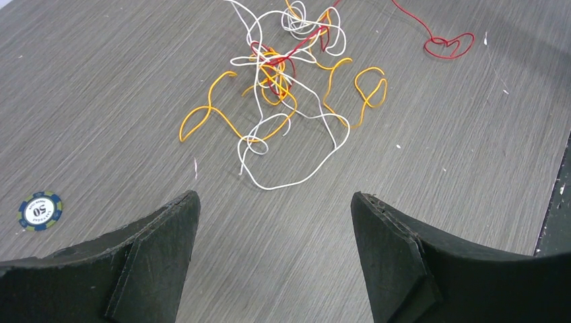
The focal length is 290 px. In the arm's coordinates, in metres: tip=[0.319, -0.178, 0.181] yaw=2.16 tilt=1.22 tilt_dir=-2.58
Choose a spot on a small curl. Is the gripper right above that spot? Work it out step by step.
Small curl: at (448, 46)
Going straight down, the gripper lands at: (271, 233)
Gap right in the picture ≈ 0.247 m
Gap up in the picture ≈ 0.262 m
Picture right, in the arm's axes = (cos(yaw), sin(yaw)) = (cos(2.16), sin(2.16)) = (-0.556, 0.831)
Picture up, in the arm's axes = (-sin(yaw), cos(yaw)) = (-0.831, -0.556)
Move = gap right × picture right + gap up × picture up = 0.247 × (-0.556, 0.831) + 0.262 × (-0.831, -0.556) = (-0.355, 0.060) m
Goal = tip + move = (0.319, -0.178) + (-0.355, 0.060) = (-0.036, -0.118) m
Length of the move = √((-0.355)² + 0.060²) = 0.360 m
Lined up (within 0.02 m)? 0.360 ≥ 0.02, so no
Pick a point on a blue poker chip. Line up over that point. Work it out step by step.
Blue poker chip: at (40, 210)
Going straight down, the gripper lands at: (271, 233)
Gap right in the picture ≈ -0.235 m
Gap up in the picture ≈ 0.020 m
Picture right, in the arm's axes = (cos(yaw), sin(yaw)) = (cos(2.16), sin(2.16)) = (-0.556, 0.831)
Picture up, in the arm's axes = (-sin(yaw), cos(yaw)) = (-0.831, -0.556)
Move = gap right × picture right + gap up × picture up = -0.235 × (-0.556, 0.831) + 0.020 × (-0.831, -0.556) = (0.114, -0.206) m
Goal = tip + move = (0.319, -0.178) + (0.114, -0.206) = (0.433, -0.384) m
Length of the move = √(0.114² + (-0.206)²) = 0.235 m
Lined up to begin with (within 0.02 m)? 0.235 ≥ 0.02, so no
